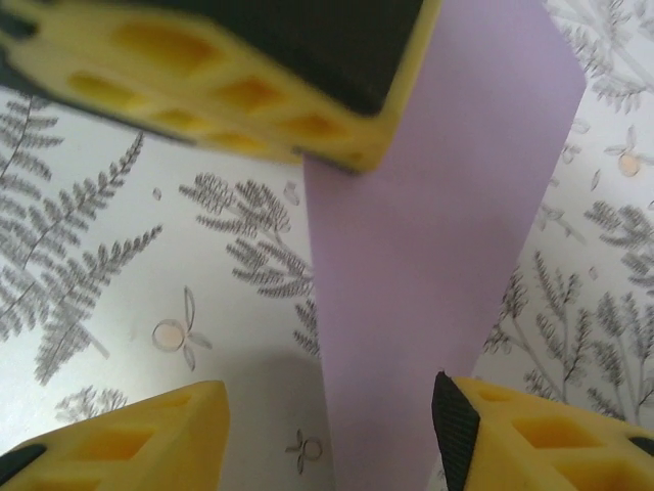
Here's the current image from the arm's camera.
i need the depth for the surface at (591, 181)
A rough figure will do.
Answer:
15 centimetres.
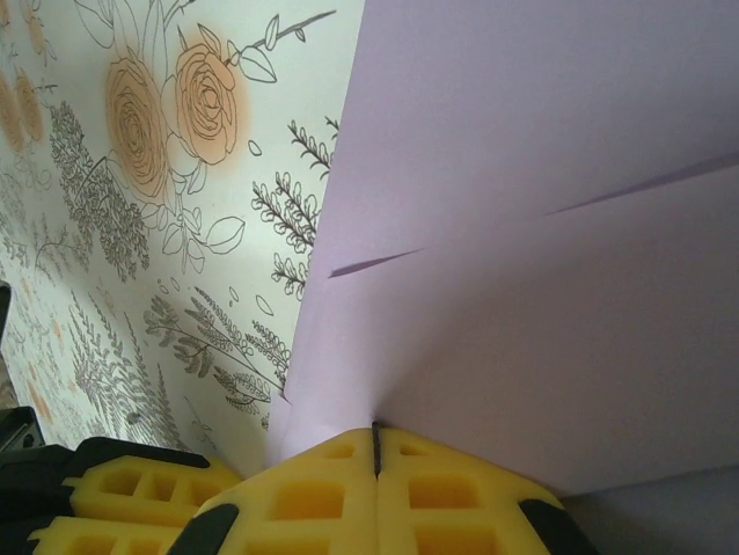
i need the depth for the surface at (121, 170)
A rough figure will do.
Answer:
15 centimetres.
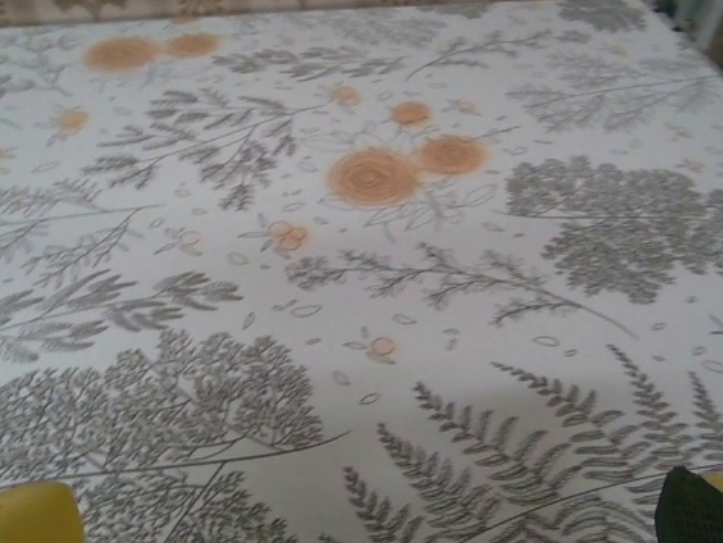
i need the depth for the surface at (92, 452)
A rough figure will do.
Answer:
18 centimetres.
